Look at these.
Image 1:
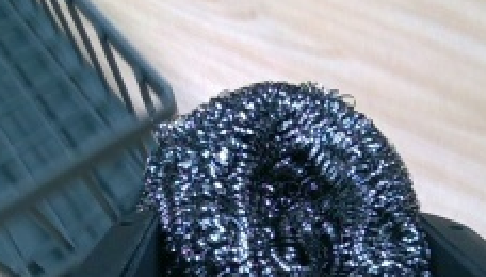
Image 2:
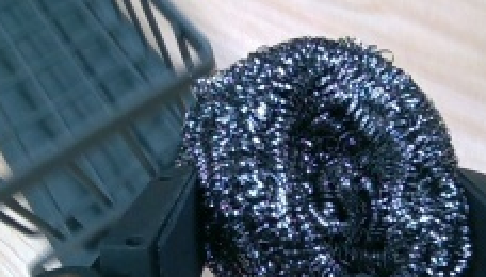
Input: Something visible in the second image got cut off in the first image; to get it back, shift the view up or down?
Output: down
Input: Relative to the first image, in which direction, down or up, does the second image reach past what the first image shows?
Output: down
